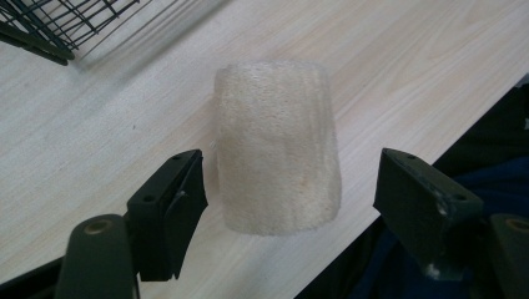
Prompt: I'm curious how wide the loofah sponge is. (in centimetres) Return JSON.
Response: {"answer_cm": 5.7}

